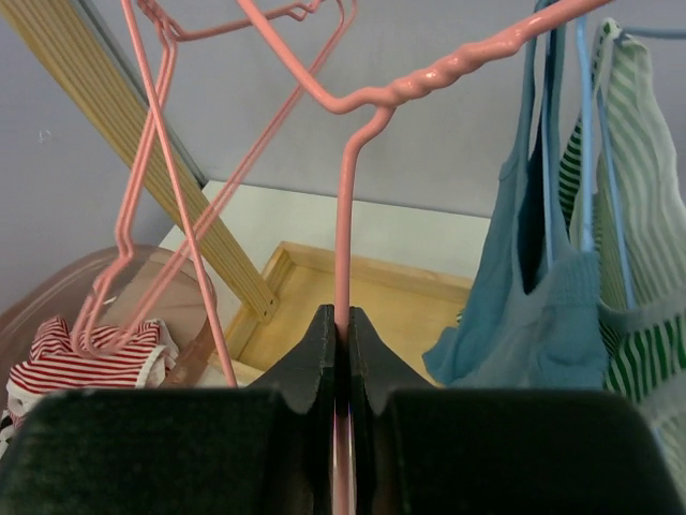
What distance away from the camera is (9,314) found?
2.206ft

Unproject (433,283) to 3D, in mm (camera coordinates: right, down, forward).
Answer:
(128, 32, 623)

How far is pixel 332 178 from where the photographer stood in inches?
31.68

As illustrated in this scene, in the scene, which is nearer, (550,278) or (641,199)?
(550,278)

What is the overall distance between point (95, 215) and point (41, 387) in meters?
0.347

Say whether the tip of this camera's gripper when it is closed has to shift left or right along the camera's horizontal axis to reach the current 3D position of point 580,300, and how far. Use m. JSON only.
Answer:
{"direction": "right", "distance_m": 0.089}

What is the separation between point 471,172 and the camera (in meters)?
0.663

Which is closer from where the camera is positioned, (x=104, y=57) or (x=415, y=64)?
(x=104, y=57)

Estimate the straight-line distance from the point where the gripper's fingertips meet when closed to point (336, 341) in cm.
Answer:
3.8

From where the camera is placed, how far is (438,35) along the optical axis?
1.671ft

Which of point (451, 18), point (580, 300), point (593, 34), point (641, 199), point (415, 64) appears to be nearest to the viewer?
point (580, 300)

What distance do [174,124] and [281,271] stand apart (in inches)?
16.06

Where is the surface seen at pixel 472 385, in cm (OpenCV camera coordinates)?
(13.5, 13.3, 45.1)

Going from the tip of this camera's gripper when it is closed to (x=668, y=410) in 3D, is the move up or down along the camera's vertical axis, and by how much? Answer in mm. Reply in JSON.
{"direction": "down", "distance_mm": 39}

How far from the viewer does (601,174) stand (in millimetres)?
287

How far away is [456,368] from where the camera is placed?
53.8 centimetres

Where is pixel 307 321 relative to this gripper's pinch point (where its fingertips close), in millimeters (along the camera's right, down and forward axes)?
(-61, 73, 507)

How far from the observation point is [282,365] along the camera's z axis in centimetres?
9.3

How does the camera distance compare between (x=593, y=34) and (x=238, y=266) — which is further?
(x=238, y=266)

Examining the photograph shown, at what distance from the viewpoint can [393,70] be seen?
0.570 m

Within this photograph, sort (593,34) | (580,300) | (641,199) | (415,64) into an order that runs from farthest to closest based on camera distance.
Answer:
(415,64)
(593,34)
(641,199)
(580,300)

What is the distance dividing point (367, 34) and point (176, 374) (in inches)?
20.49

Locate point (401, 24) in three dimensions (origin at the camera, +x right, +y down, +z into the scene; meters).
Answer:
(0.067, -0.294, 0.515)

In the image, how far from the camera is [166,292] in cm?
73.9

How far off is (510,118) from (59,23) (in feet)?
1.651

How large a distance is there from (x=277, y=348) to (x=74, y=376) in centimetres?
27.8

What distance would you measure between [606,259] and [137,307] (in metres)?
0.725
